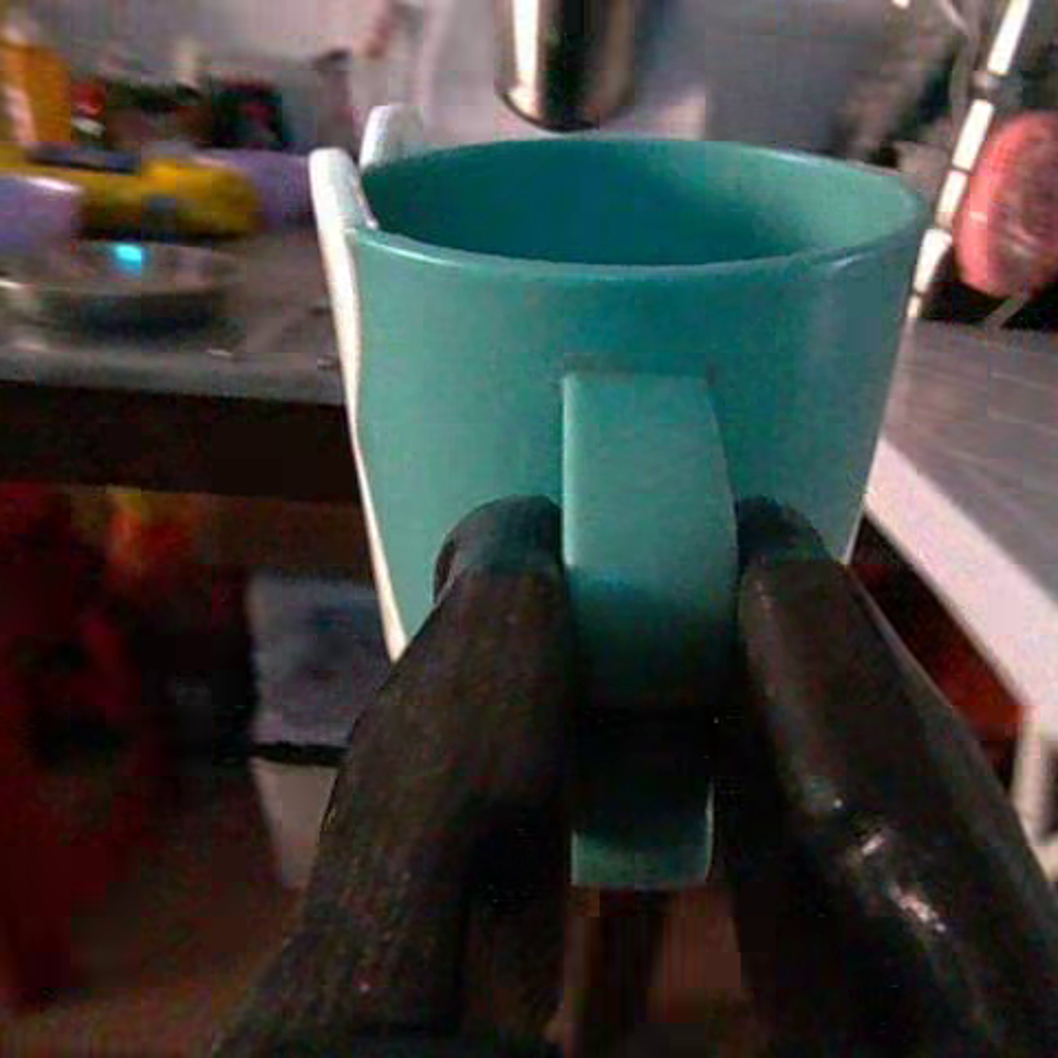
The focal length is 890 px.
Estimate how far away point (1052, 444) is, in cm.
52.2
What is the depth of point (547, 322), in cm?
8.8
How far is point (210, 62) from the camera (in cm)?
102.7
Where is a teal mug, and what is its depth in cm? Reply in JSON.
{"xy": [640, 331], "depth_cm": 8.7}
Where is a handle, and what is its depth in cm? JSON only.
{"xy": [649, 508], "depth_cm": 7.8}
